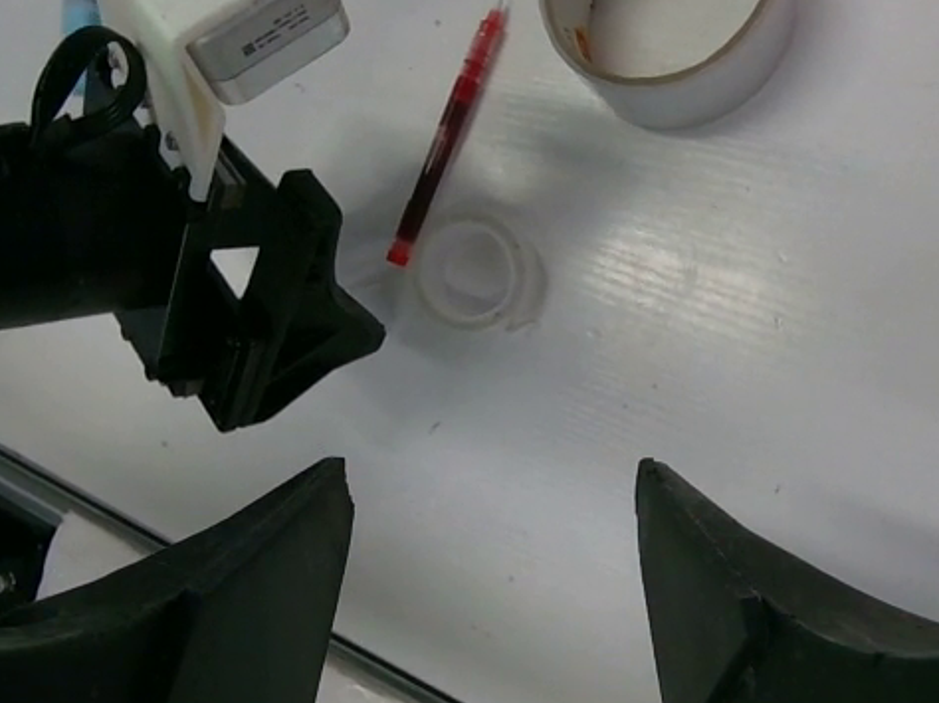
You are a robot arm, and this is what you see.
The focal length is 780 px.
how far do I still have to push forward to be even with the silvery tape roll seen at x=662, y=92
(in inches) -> 6.4 in
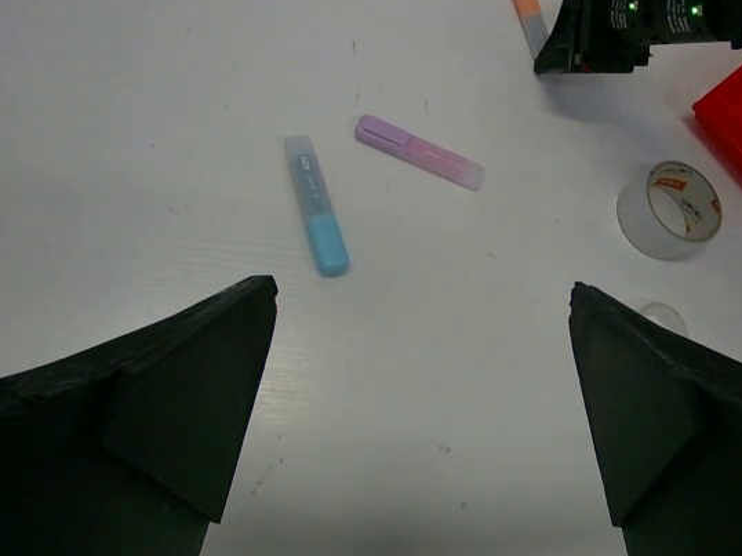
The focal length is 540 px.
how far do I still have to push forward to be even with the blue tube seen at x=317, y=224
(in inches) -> 7.2 in
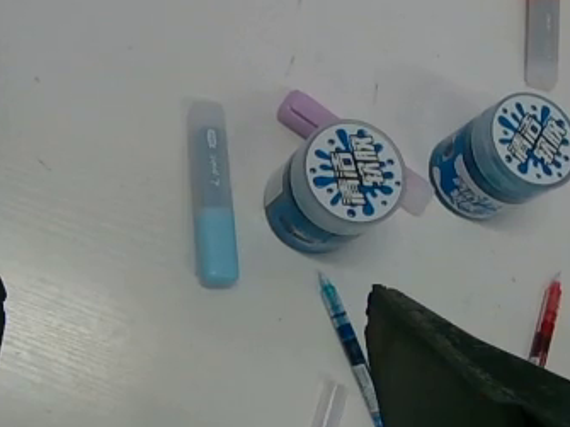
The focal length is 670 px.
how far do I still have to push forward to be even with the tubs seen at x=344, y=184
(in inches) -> 6.7 in
